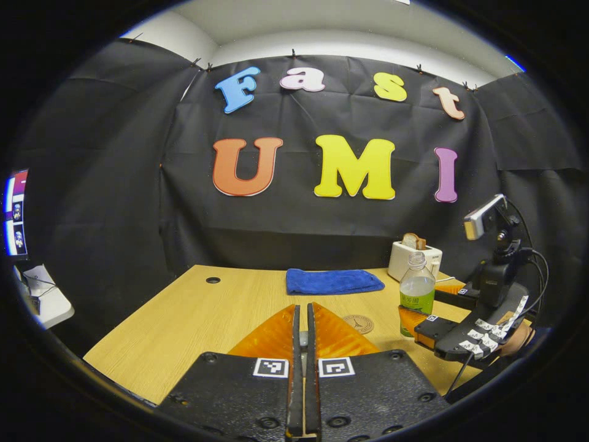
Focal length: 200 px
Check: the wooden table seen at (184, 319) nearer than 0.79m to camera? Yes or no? yes
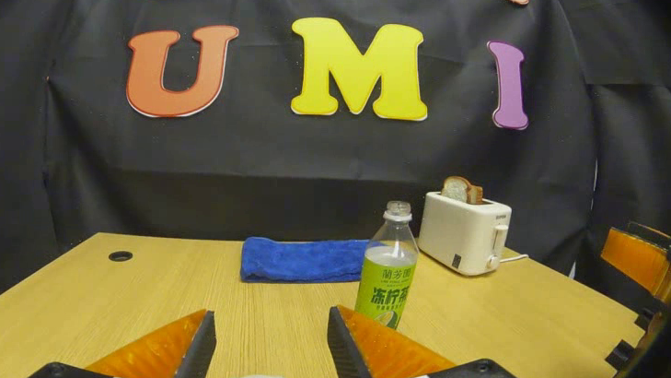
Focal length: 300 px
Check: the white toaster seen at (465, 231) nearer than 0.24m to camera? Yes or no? no
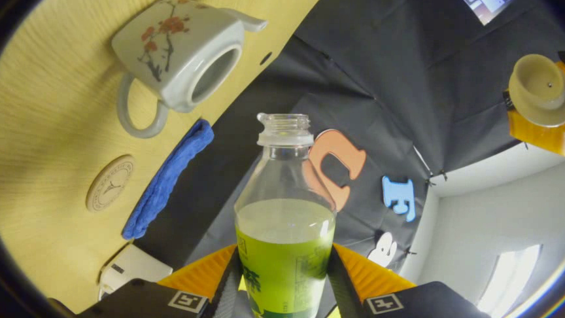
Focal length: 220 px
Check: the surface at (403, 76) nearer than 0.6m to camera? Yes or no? no
